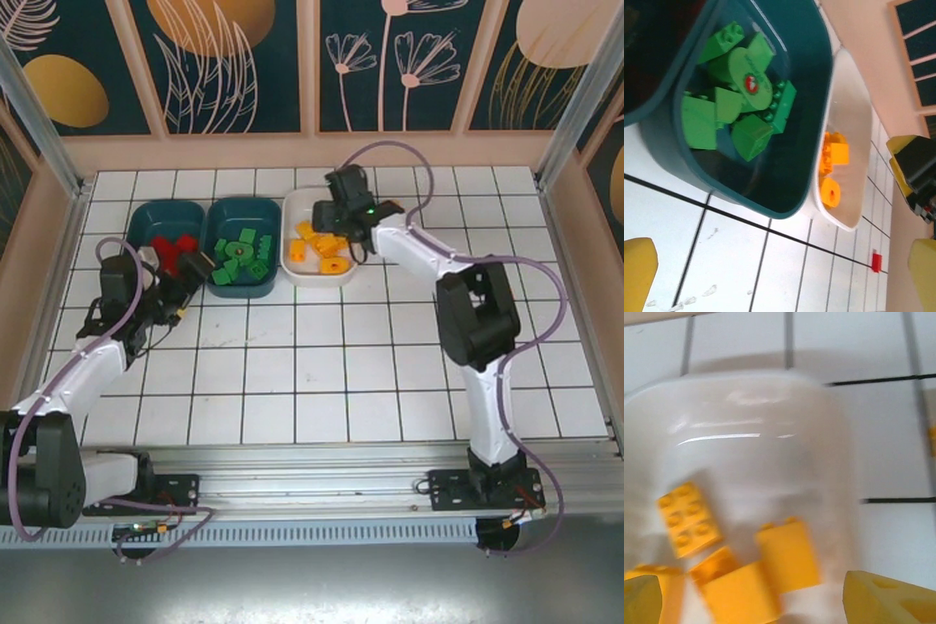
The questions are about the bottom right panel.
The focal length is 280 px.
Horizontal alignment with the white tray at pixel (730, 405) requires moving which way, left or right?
In this image, the white tray at pixel (730, 405) sits on the gripper's left.

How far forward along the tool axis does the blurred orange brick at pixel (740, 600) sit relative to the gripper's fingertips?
The fingertips would come level with the blurred orange brick at pixel (740, 600) after a forward move of 4.6 cm.

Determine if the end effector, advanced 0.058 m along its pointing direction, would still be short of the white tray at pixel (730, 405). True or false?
true

